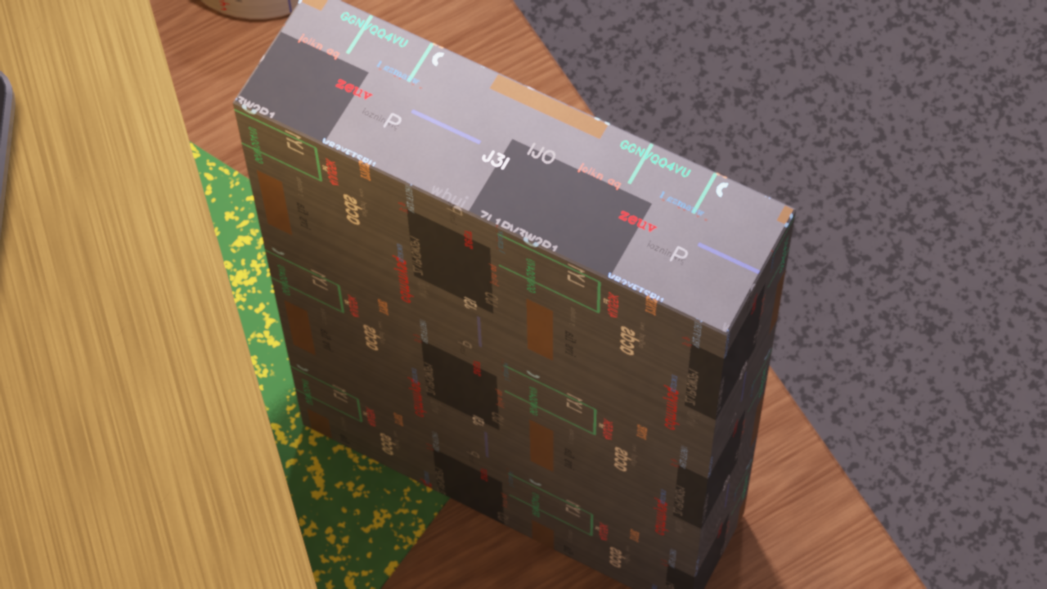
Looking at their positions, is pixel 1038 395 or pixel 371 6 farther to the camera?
pixel 1038 395

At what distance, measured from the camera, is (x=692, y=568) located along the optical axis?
1130mm

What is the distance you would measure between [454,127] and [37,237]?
0.20 metres

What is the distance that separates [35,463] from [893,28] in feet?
4.41

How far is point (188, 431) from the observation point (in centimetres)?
77.4

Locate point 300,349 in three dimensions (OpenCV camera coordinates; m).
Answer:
(-0.093, 0.023, 1.142)

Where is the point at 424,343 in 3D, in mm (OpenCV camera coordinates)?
(-39, 19, 1065)

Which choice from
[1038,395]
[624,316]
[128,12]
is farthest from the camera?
[1038,395]

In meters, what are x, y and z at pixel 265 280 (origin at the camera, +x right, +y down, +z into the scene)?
(-0.118, -0.007, 1.256)

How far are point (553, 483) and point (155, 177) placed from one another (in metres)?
0.36

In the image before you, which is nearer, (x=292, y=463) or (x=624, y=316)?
(x=624, y=316)

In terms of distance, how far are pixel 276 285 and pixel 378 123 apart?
0.15 metres

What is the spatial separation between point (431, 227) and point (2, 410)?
0.23 metres

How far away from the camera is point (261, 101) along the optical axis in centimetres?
96.0

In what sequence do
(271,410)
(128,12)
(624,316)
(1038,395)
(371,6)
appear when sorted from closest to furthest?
(128,12) → (624,316) → (271,410) → (371,6) → (1038,395)

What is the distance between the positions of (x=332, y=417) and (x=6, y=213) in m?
0.41

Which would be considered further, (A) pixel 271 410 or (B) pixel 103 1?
(A) pixel 271 410

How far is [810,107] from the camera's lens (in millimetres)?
2000

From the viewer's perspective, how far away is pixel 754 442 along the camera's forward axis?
3.692ft

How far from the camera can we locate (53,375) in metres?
0.78

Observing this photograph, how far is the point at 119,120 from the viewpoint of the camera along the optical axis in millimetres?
817

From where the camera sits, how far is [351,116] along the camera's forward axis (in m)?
0.96

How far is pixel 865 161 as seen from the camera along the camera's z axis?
1.98 metres
